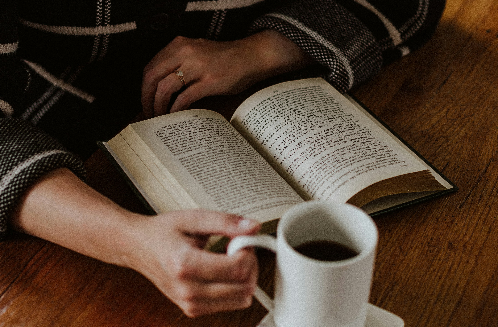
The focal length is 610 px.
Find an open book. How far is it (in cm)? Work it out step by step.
Location: (275, 156)
Endpoints: (103, 148), (454, 185)
Span in the image = √((454 - 103)² + (185 - 148)²) = 353 px
Actual span ≈ 27.0 cm
Depth = focal length × actual span / span in the image = 610 × 27.0 / 353 = 46.7 cm
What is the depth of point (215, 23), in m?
0.600
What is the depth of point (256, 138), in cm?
50.0
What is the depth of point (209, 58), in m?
0.560
